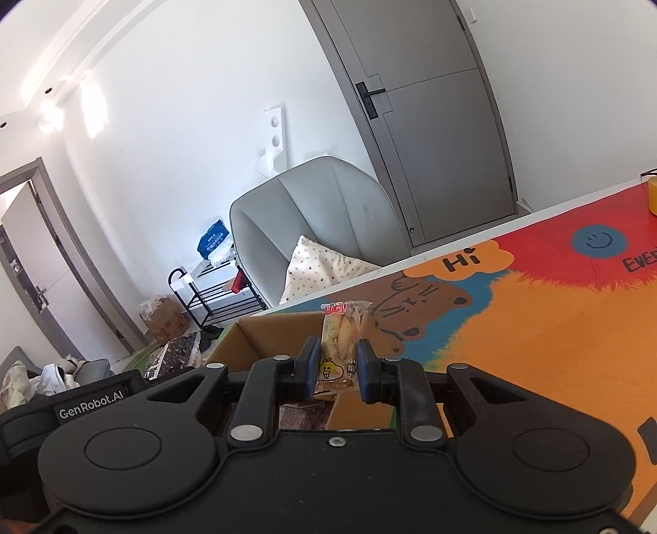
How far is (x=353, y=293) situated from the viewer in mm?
468

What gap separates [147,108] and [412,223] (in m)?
1.98

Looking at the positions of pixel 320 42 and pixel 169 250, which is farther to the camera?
pixel 169 250

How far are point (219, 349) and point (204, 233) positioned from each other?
196.3 cm

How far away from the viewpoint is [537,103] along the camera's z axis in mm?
1047

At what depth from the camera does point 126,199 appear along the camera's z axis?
191.2 centimetres

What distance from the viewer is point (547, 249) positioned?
13.97 inches

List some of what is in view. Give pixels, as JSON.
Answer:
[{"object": "small clear yellow snack packet", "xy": [343, 345]}]

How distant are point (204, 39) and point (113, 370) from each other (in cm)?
291.9

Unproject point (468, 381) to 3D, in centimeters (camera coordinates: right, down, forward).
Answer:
(3.8, 3.2, 7.9)

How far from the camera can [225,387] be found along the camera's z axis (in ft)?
0.28

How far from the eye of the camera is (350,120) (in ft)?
5.34

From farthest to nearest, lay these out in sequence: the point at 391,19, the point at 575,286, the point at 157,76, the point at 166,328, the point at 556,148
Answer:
the point at 166,328, the point at 157,76, the point at 391,19, the point at 556,148, the point at 575,286

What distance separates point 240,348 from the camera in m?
0.31

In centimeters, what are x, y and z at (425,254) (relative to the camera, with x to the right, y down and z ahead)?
(14.2, -2.7, 48.1)

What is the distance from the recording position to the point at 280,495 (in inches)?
1.58

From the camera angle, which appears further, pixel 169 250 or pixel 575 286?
pixel 169 250

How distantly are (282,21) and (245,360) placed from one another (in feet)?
6.12
